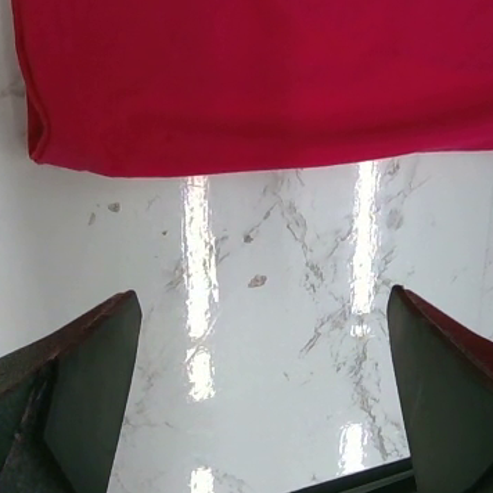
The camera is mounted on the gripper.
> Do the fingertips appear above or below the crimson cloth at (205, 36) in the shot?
below
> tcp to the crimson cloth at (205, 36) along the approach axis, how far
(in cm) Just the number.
14.9
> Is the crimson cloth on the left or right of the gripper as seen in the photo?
left
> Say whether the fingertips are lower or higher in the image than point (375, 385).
higher
